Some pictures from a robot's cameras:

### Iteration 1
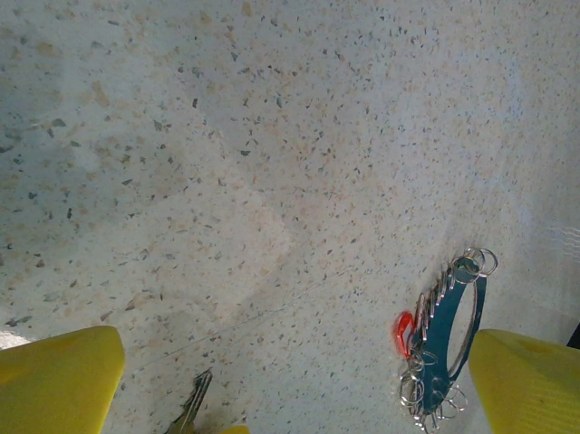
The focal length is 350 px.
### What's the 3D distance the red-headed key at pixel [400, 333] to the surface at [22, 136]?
about 25.8 cm


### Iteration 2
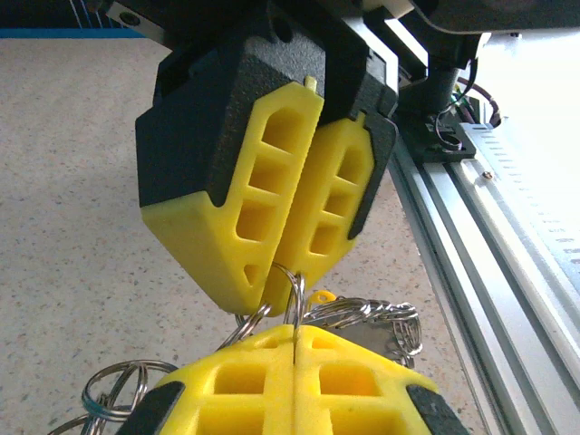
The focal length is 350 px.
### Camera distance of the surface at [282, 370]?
about 6.8 cm

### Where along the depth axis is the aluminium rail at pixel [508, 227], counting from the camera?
about 31.3 cm


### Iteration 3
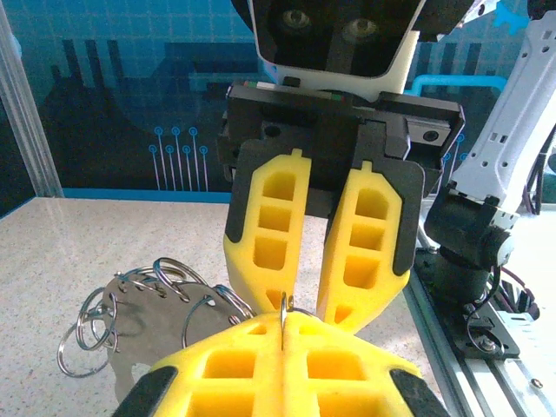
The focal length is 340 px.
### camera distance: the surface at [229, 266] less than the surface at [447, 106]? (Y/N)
Y

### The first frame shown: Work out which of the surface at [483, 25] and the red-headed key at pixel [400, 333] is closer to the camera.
the surface at [483, 25]

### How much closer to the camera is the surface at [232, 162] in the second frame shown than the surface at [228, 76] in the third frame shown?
56.1 cm

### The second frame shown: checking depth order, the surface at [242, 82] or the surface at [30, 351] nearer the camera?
the surface at [242, 82]

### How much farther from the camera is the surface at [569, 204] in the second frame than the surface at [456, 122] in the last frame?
20.0 cm

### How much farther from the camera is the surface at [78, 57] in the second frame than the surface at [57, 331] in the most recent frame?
14.1 cm

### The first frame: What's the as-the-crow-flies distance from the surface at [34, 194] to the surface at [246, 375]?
about 13.3 cm

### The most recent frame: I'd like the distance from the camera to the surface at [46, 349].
about 37.3 cm

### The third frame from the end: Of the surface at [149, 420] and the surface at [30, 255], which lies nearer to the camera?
the surface at [30, 255]

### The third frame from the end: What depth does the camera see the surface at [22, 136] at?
about 10.0 cm

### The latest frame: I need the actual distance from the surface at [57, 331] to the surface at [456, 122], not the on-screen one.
about 45.8 cm

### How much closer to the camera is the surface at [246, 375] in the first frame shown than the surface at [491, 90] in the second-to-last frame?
30.2 cm

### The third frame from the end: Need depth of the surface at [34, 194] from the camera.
about 10.6 cm

